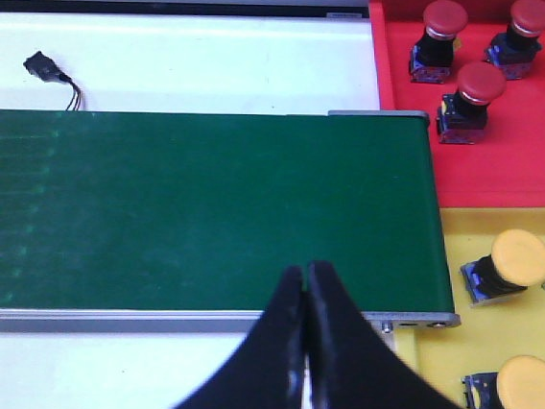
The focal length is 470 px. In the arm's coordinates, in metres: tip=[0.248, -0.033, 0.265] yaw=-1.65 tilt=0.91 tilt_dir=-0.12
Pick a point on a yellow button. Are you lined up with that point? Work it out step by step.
Yellow button: at (530, 387)
Going straight down, the gripper lands at: (300, 396)
Error right in the picture: about 0.129 m
Error up in the picture: about 0.002 m
Picture right, in the arm's axes = (cos(yaw), sin(yaw)) = (cos(-1.65), sin(-1.65)) = (-0.079, -0.997)
Picture up, in the arm's axes = (-sin(yaw), cos(yaw)) = (0.997, -0.079)
Move = error right * picture right + error up * picture up = 0.129 * (-0.079, -0.997) + 0.002 * (0.997, -0.079) = (-0.008, -0.129) m
Target = tip + move = (0.248, -0.033) + (-0.008, -0.129) = (0.240, -0.162) m
Distance to move = sqrt((-0.008)^2 + (-0.129)^2) = 0.129 m
Lined up (within 0.02 m)? 0.129 >= 0.02, so no
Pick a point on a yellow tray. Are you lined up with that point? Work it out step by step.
Yellow tray: at (535, 324)
Going straight down, the gripper lands at: (300, 396)
Error right in the picture: about 0.179 m
Error up in the picture: about 0.054 m
Picture right, in the arm's axes = (cos(yaw), sin(yaw)) = (cos(-1.65), sin(-1.65)) = (-0.079, -0.997)
Picture up, in the arm's axes = (-sin(yaw), cos(yaw)) = (0.997, -0.079)
Move = error right * picture right + error up * picture up = 0.179 * (-0.079, -0.997) + 0.054 * (0.997, -0.079) = (0.040, -0.183) m
Target = tip + move = (0.248, -0.033) + (0.040, -0.183) = (0.288, -0.216) m
Distance to move = sqrt(0.040^2 + (-0.183)^2) = 0.187 m
Lined up (within 0.02 m)? 0.187 >= 0.02, so no
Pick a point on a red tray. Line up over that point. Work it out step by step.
Red tray: at (544, 154)
Going straight down, the gripper lands at: (300, 396)
Error right in the picture: about 0.224 m
Error up in the picture: about 0.203 m
Picture right, in the arm's axes = (cos(yaw), sin(yaw)) = (cos(-1.65), sin(-1.65)) = (-0.079, -0.997)
Picture up, in the arm's axes = (-sin(yaw), cos(yaw)) = (0.997, -0.079)
Move = error right * picture right + error up * picture up = 0.224 * (-0.079, -0.997) + 0.203 * (0.997, -0.079) = (0.185, -0.239) m
Target = tip + move = (0.248, -0.033) + (0.185, -0.239) = (0.433, -0.272) m
Distance to move = sqrt(0.185^2 + (-0.239)^2) = 0.302 m
Already lined up (within 0.02 m)? 0.302 >= 0.02, so no
